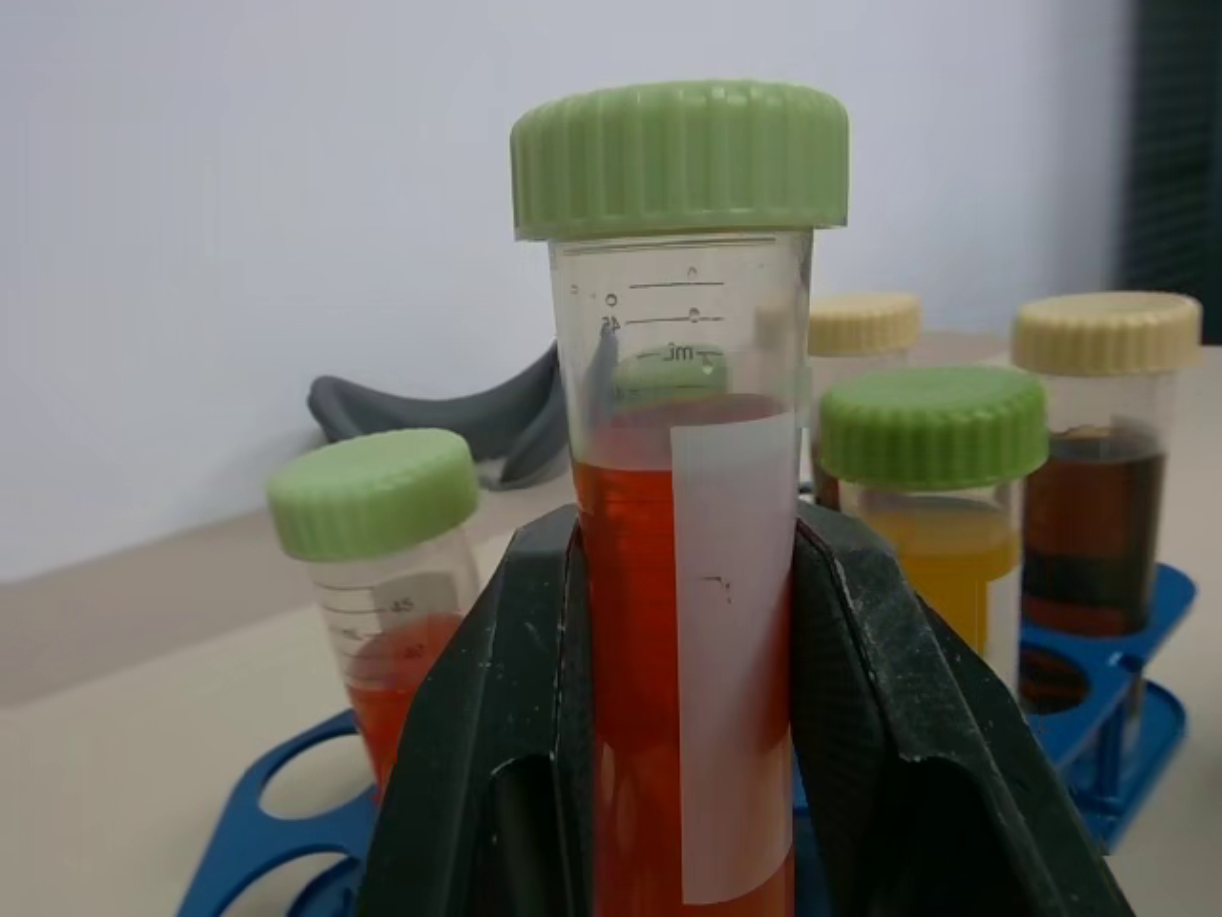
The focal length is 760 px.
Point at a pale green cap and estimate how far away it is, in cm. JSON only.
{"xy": [363, 497], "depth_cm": 12.6}
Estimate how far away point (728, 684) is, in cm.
7.9
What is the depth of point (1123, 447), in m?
0.164
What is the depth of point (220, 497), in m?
0.506
